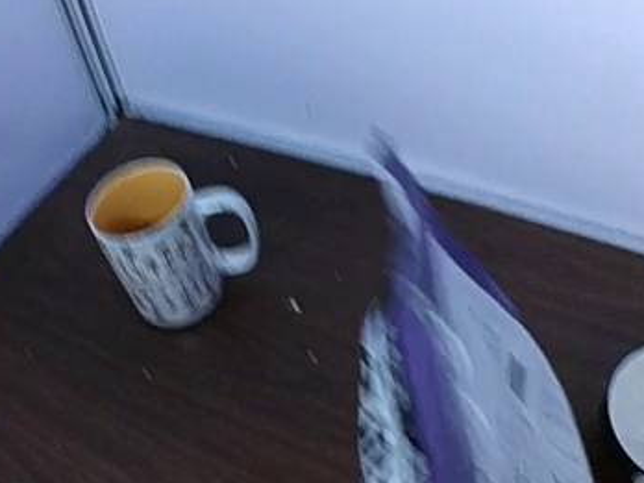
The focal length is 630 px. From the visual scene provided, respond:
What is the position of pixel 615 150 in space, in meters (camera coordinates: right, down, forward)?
(0.263, -0.082, 0.519)

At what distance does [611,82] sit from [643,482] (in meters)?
0.318

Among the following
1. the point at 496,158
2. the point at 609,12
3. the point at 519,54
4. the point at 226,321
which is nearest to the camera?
the point at 609,12

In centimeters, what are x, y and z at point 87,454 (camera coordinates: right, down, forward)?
(-19.3, 17.4, 47.2)

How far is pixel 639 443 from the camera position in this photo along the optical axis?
1.230ft

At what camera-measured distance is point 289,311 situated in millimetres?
546

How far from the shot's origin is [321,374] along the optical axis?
50.0 cm

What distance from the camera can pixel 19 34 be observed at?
66.4 cm

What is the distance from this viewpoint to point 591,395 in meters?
0.454

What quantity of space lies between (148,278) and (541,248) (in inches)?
13.74

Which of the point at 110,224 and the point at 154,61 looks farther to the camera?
the point at 154,61

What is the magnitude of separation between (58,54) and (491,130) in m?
0.534

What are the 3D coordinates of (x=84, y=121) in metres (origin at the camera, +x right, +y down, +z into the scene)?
(-0.323, -0.163, 0.802)

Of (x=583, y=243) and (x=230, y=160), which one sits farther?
(x=230, y=160)

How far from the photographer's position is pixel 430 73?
56.3 centimetres

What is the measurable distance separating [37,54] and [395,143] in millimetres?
448

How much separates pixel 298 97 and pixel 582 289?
1.160 feet

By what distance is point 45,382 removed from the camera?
20.62 inches

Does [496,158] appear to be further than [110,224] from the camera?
Yes

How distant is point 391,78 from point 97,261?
347 millimetres

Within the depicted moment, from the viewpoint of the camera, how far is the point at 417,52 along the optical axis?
1.819 feet

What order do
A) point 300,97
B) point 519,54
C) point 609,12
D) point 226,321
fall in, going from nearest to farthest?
point 609,12 < point 519,54 < point 226,321 < point 300,97

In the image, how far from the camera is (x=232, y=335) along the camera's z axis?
53.6cm
